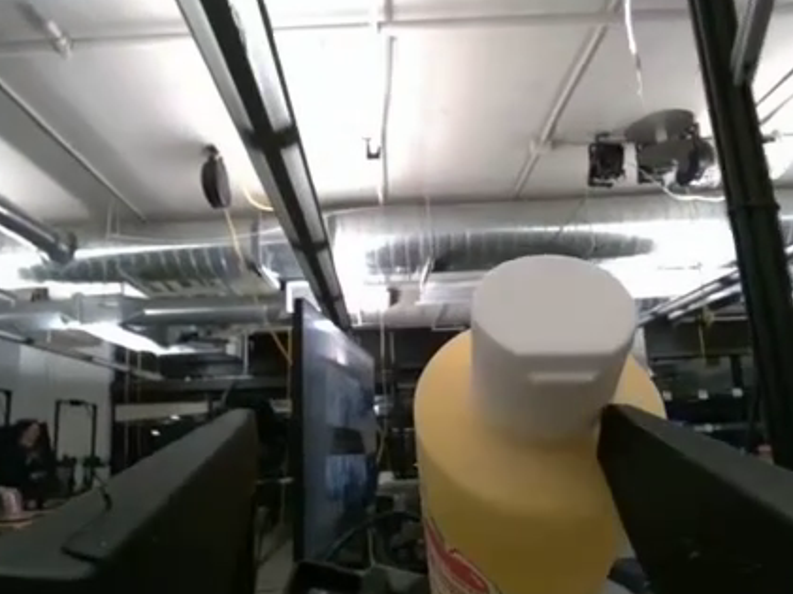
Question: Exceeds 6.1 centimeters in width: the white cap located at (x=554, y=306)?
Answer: no

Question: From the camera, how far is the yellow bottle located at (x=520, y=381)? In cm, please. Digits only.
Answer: 9.9

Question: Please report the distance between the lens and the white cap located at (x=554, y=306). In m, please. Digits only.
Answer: 0.101

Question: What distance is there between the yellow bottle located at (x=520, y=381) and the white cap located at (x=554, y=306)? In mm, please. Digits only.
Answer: 14

